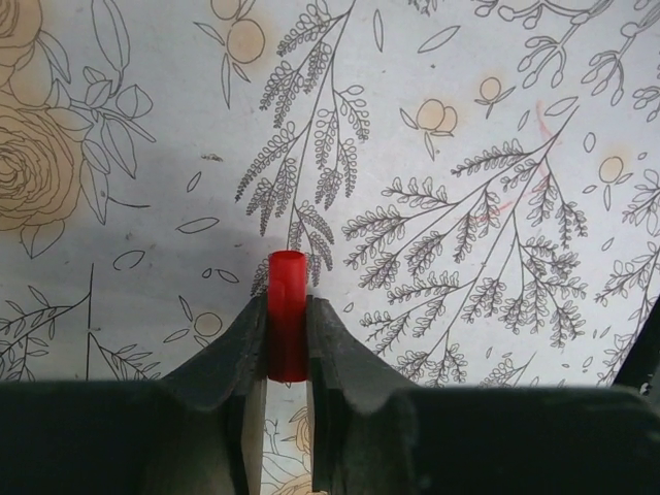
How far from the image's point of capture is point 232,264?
14.3 centimetres

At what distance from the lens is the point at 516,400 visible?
0.111ft

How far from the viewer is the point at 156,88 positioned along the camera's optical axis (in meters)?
0.123

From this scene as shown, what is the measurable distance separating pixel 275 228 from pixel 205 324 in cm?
4.1

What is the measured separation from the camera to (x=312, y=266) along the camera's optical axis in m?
0.149

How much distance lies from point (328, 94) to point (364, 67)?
0.52 inches

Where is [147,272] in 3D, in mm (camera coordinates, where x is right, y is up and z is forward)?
(-59, -8, 138)

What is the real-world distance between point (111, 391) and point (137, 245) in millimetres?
113

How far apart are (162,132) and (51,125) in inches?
1.21

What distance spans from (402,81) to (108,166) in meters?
0.091

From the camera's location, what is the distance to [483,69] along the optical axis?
0.458ft

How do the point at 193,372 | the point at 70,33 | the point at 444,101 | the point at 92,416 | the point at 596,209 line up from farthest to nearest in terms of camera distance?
1. the point at 596,209
2. the point at 444,101
3. the point at 70,33
4. the point at 193,372
5. the point at 92,416

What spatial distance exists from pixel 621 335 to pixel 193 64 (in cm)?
18.8

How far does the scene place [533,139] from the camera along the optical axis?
0.493ft

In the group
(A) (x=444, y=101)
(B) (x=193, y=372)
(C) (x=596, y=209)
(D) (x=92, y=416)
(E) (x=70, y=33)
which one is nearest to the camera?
(D) (x=92, y=416)

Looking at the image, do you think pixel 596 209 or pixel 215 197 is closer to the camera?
pixel 215 197

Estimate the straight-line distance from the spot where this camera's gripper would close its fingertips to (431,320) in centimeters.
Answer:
5.2

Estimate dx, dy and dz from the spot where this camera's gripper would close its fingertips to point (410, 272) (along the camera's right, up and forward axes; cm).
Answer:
(4.1, 1.1, 0.8)

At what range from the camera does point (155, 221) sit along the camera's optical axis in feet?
0.440

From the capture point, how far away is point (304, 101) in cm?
13.2

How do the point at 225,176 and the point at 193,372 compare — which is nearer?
the point at 193,372

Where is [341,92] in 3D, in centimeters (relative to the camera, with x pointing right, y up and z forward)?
(0.3, 4.6, 13.3)

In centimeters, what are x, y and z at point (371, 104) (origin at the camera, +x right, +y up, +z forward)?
(1.2, 4.3, 13.6)

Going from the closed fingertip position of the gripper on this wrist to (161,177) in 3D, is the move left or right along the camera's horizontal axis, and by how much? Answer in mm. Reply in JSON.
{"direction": "left", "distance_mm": 38}

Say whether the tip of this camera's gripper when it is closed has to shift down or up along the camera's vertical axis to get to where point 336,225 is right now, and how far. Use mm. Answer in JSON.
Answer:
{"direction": "up", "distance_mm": 28}

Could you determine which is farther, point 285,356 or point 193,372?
point 285,356

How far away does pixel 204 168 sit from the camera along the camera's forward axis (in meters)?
0.132
